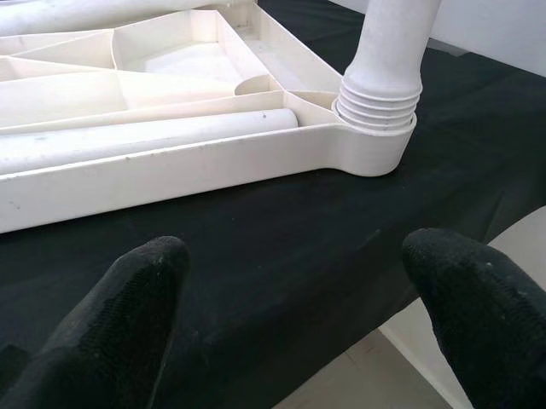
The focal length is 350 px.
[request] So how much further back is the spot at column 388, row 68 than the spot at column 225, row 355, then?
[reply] From the viewpoint, the spot at column 388, row 68 is farther than the spot at column 225, row 355 by approximately 1.1 inches.
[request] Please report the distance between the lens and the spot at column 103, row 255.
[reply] Looking through the camera, the spot at column 103, row 255 is about 6.9 inches away.
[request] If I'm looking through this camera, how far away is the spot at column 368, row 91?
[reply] From the viewpoint of this photo, the spot at column 368, row 91 is 7.5 inches away.
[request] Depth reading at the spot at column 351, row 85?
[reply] The distance between the lens and the spot at column 351, row 85 is 7.6 inches.
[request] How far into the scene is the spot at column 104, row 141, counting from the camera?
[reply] The spot at column 104, row 141 sits 7.1 inches from the camera.
